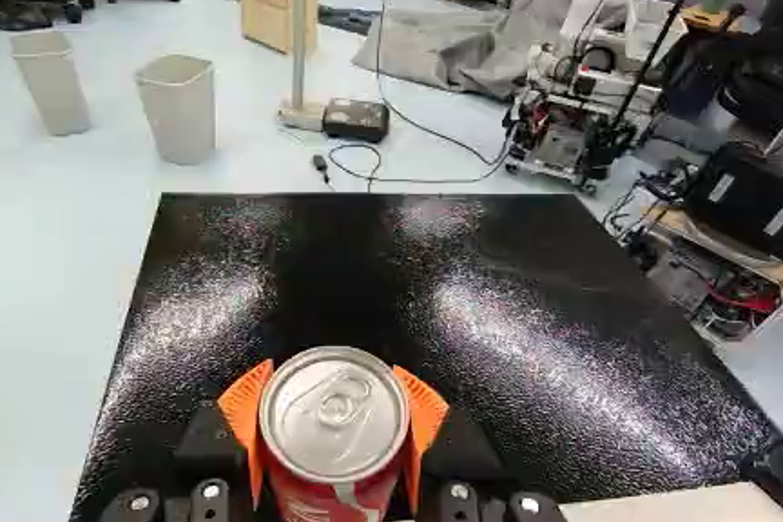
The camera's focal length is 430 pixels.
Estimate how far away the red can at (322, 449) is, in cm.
15.6
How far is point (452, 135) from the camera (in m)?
2.485
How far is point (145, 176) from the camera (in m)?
1.939
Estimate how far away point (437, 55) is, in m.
3.076
